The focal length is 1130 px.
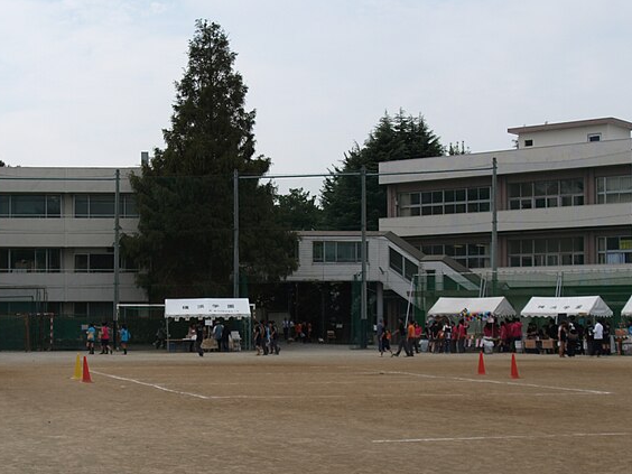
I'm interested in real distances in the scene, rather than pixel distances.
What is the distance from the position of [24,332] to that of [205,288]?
403 inches

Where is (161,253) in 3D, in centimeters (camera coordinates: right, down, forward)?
(-889, 97, 6489)

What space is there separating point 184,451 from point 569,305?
3937cm

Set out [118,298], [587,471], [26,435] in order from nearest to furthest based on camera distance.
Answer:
[587,471]
[26,435]
[118,298]

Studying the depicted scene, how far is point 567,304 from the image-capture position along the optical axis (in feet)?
167

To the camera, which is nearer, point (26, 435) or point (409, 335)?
point (26, 435)

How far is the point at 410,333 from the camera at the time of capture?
165 feet

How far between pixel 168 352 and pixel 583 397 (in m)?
35.6

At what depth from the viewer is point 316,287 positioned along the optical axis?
76787 mm

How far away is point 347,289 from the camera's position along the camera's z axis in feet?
248

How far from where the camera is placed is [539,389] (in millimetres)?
25477

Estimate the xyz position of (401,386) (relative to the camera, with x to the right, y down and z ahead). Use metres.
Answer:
(2.02, 3.53, 26.91)

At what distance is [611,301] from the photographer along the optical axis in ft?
174

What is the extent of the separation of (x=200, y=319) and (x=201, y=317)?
4.14ft

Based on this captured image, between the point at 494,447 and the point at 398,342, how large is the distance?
147ft

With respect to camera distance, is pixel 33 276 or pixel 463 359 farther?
pixel 33 276

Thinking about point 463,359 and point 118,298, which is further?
point 118,298

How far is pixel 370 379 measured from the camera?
1181 inches

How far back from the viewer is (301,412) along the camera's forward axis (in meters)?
19.1

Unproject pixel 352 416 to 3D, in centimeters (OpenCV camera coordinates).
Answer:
(59, 293, 1847)

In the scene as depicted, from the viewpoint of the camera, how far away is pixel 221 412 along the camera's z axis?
19.0 metres

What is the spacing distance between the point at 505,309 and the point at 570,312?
395 centimetres

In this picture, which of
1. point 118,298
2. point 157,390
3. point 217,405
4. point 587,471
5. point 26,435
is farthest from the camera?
point 118,298
